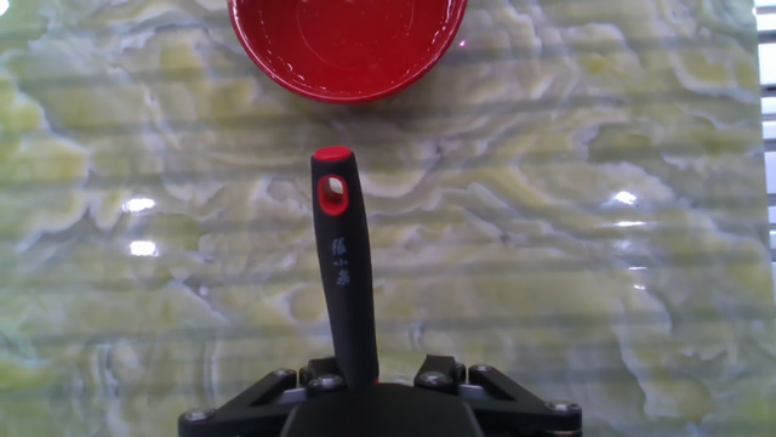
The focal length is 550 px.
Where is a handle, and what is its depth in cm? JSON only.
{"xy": [337, 198], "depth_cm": 25.3}
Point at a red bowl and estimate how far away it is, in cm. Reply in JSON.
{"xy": [346, 50], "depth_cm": 41.1}
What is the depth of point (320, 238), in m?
0.260
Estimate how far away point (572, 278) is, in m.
0.402
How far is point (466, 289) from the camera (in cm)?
40.6
